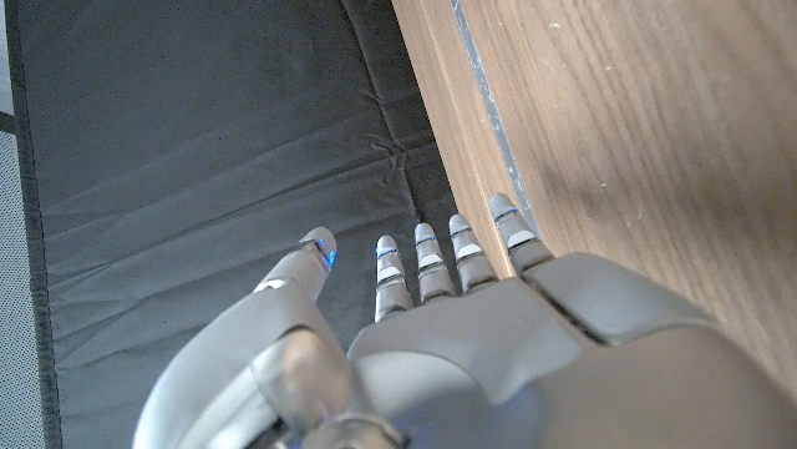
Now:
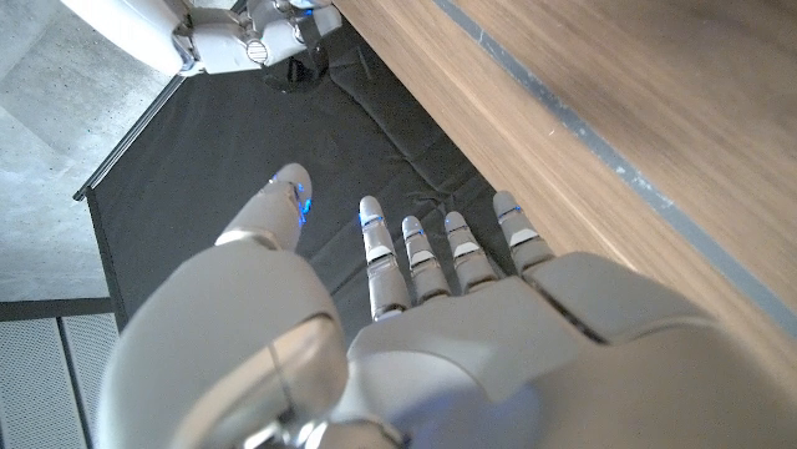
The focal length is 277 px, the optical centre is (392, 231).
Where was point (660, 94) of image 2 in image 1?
[537, 114]
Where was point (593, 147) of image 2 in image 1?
[500, 144]
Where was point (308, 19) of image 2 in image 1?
out of view
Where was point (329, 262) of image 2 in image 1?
[272, 168]
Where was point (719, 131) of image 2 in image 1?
[556, 157]
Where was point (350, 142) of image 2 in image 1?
[329, 58]
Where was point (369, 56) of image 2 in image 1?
out of view
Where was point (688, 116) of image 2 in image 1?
[546, 138]
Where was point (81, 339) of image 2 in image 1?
out of view
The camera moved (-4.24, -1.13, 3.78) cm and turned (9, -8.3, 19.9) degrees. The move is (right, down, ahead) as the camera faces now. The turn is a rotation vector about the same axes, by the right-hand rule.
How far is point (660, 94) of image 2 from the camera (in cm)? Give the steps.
In image 1: (537, 114)
Lens distortion: small, but non-square pixels can throw off triangulation
Depth by eye ≈ 14.5 cm
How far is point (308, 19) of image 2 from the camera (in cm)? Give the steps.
In image 1: out of view, so can't triangulate
Depth by eye ≈ 18.9 cm
